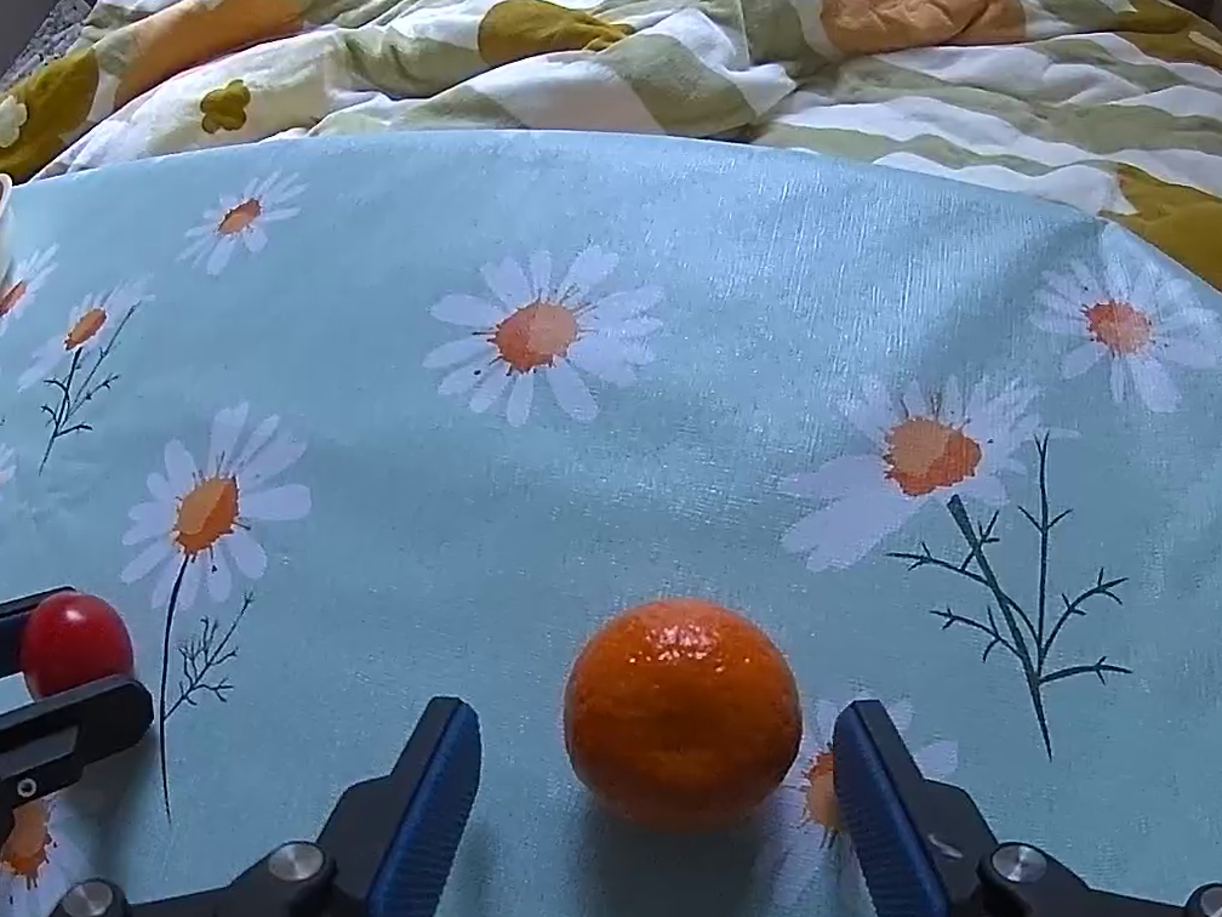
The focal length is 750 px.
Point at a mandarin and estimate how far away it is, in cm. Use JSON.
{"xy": [679, 710], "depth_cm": 10.3}
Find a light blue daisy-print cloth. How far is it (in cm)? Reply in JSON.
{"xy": [369, 420], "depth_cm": 17.4}
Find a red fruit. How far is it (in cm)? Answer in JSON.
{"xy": [73, 639], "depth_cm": 12.7}
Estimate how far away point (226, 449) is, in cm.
17.6
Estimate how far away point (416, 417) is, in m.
0.172
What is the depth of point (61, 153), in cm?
64.4
